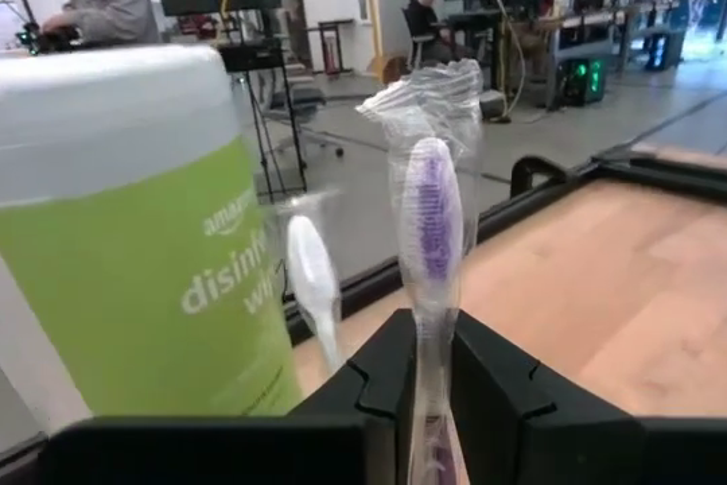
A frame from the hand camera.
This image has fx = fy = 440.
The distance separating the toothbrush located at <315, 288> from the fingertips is 1.7 inches.
